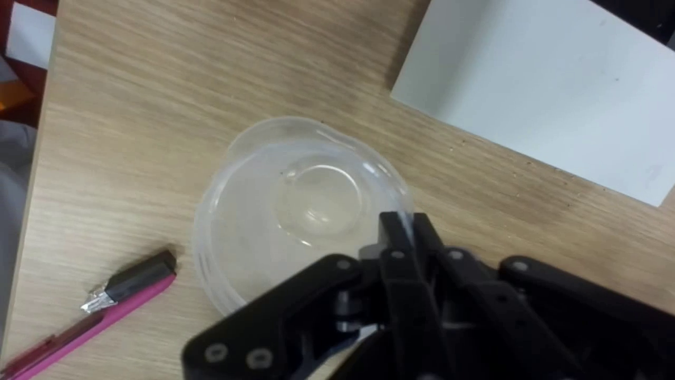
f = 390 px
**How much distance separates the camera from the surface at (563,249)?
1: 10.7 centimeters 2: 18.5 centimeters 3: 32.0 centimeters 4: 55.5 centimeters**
3

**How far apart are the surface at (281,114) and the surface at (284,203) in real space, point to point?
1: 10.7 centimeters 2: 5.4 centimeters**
2

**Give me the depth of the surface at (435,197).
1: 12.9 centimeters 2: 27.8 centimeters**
2

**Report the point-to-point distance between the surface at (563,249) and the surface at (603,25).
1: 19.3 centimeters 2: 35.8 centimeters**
1

